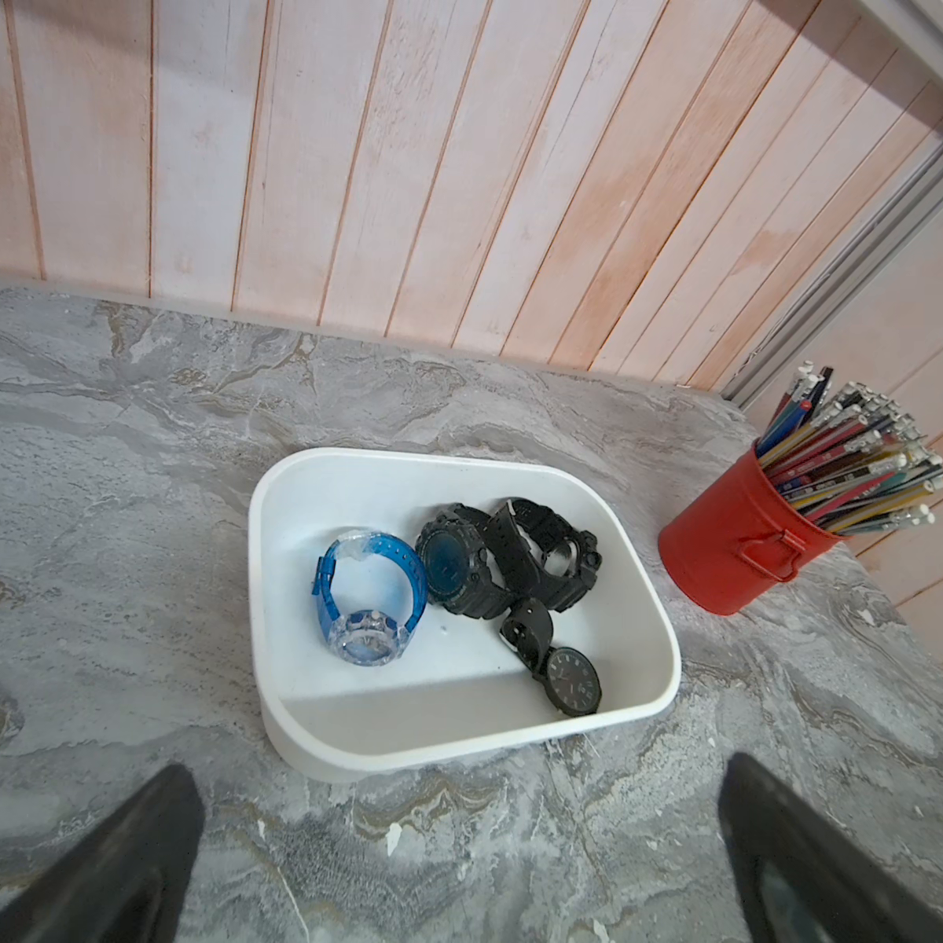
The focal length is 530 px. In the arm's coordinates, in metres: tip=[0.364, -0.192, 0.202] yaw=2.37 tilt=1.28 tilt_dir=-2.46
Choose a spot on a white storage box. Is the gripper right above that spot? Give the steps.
White storage box: at (354, 721)
Going straight down, the gripper lands at: (286, 934)
Error right in the image ≈ 0.015 m
Error up in the image ≈ 0.081 m
Image right, in the arm's axes = (cos(yaw), sin(yaw)) = (cos(2.37), sin(2.37)) = (-0.717, 0.697)
Image up, in the arm's axes = (-sin(yaw), cos(yaw)) = (-0.697, -0.717)
Move = error right * image right + error up * image up = 0.015 * (-0.717, 0.697) + 0.081 * (-0.697, -0.717) = (-0.067, -0.048) m
New position = tip + move = (0.364, -0.192) + (-0.067, -0.048) = (0.297, -0.240) m
Length of the move = sqrt((-0.067)^2 + (-0.048)^2) = 0.082 m
Lined up (within 0.02 m)? 0.082 >= 0.02, so no
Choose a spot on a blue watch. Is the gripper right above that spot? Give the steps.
Blue watch: at (365, 636)
Going straight down, the gripper lands at: (286, 934)
Error right in the image ≈ 0.009 m
Error up in the image ≈ 0.112 m
Image right, in the arm's axes = (cos(yaw), sin(yaw)) = (cos(2.37), sin(2.37)) = (-0.717, 0.697)
Image up, in the arm's axes = (-sin(yaw), cos(yaw)) = (-0.697, -0.717)
Move = error right * image right + error up * image up = 0.009 * (-0.717, 0.697) + 0.112 * (-0.697, -0.717) = (-0.085, -0.074) m
New position = tip + move = (0.364, -0.192) + (-0.085, -0.074) = (0.279, -0.266) m
Length of the move = sqrt((-0.085)^2 + (-0.074)^2) = 0.113 m
Lined up (within 0.02 m)? 0.113 >= 0.02, so no
